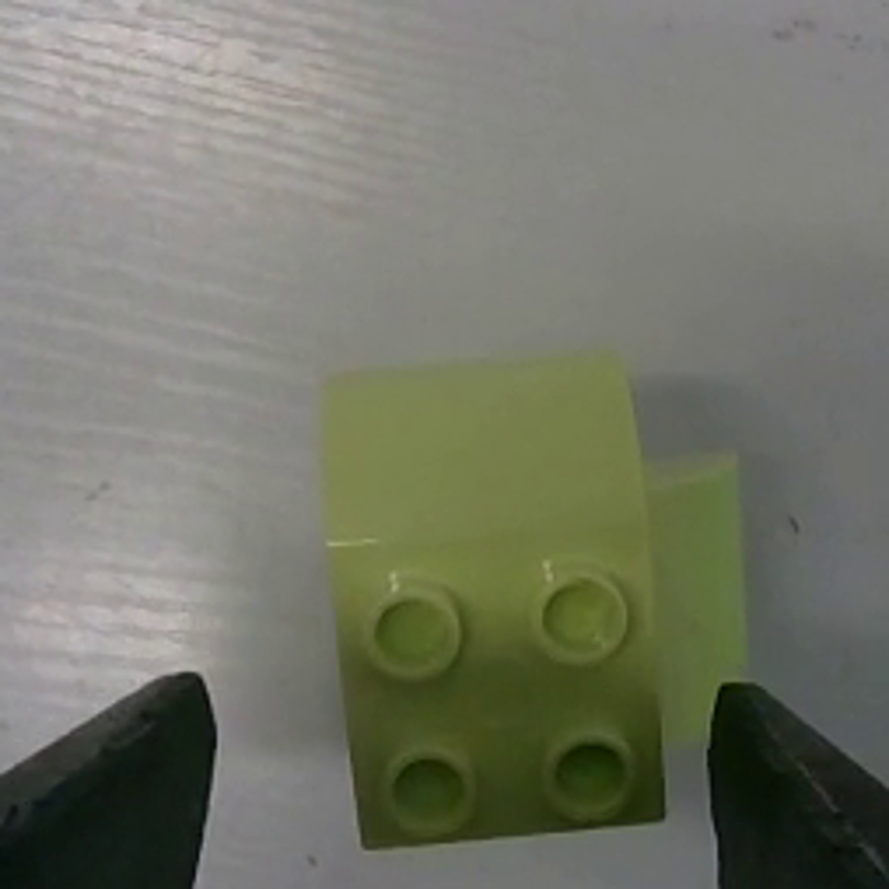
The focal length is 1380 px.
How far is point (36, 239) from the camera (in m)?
0.178
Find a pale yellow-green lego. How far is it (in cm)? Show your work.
Pixel: (495, 659)
Opposite edges: (519, 361), (558, 832)
Span in pixels = √((558 − 519)² + (832 − 361)²) = 473 px
Physical span ≈ 4.8 cm
Distance from the camera = focal length × physical span / span in pixels = 1380 × 4.8 / 473 = 14.0 cm
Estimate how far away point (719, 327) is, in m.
0.184
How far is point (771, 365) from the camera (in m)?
0.185
